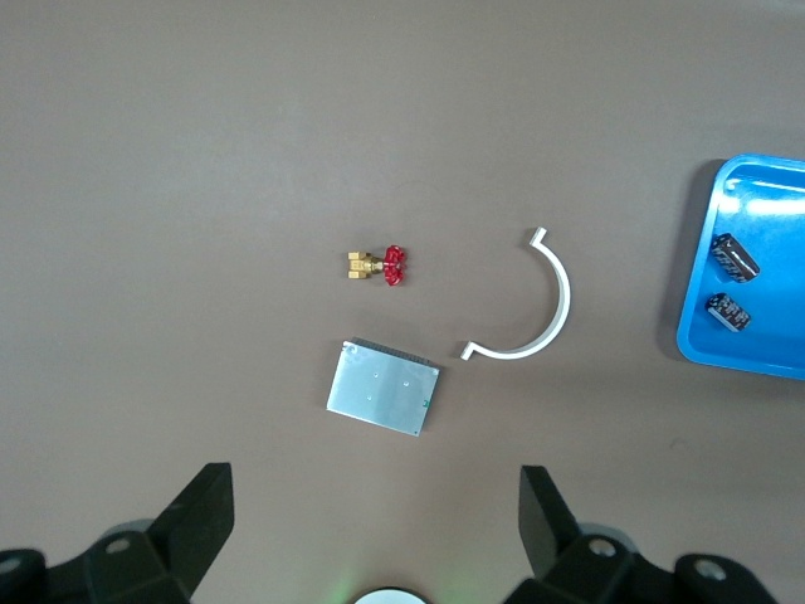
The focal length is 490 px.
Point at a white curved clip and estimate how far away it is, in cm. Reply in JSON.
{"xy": [507, 355], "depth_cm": 64.4}
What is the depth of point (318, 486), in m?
0.708
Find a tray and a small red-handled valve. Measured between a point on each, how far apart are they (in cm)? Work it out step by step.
Tray: pixel (759, 189), depth ≈ 61.4 cm
Small red-handled valve: pixel (365, 264), depth ≈ 63.5 cm
Difference in the image plane ≈ 51.0 cm
Depth difference = 63.5 − 61.4 = 2.1 cm
Total distance = √(difference in the image plane² + depth difference²) = √(51.0² + 2.1²) = 51.0 cm
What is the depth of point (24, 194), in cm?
66.7
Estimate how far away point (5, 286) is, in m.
0.688
